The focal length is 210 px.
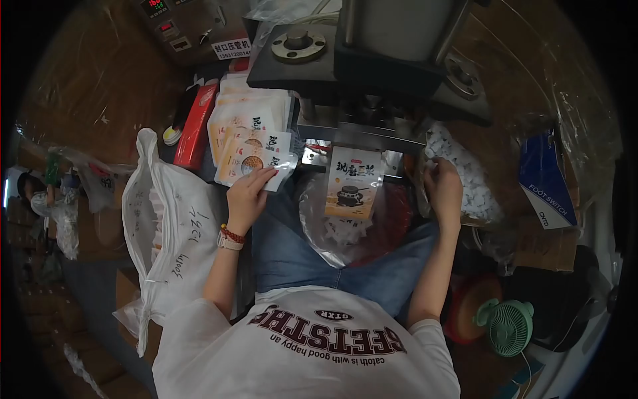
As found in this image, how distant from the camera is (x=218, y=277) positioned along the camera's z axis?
35.5 cm

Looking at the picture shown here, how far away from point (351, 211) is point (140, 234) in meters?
0.595

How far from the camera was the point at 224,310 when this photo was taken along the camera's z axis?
36.0cm

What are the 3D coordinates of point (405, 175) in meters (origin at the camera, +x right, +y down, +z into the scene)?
(0.191, -0.066, 0.413)

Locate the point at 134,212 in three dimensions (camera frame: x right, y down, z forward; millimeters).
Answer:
(-488, 16, 385)

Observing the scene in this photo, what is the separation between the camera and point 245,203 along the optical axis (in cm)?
36.0

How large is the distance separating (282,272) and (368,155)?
340 mm

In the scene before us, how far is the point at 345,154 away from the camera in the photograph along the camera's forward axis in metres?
0.374

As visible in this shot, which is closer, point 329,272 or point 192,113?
point 192,113

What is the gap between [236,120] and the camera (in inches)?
15.93

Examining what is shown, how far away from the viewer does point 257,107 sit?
40.1 centimetres

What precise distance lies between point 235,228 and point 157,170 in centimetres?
21.4

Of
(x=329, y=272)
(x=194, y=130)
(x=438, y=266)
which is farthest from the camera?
(x=329, y=272)

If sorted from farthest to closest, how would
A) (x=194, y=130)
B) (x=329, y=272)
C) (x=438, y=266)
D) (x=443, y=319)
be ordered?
(x=443, y=319), (x=329, y=272), (x=194, y=130), (x=438, y=266)

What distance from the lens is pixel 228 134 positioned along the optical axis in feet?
1.335

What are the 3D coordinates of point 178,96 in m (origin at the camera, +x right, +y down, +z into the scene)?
(-0.408, -0.322, 0.435)

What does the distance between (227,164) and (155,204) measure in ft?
0.697

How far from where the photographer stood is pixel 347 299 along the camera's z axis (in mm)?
348

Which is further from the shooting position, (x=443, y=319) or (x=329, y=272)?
(x=443, y=319)

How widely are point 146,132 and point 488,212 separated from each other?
0.755 meters

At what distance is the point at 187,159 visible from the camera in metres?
0.386

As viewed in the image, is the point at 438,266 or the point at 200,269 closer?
the point at 438,266

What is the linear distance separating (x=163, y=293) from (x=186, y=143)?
35.7 centimetres
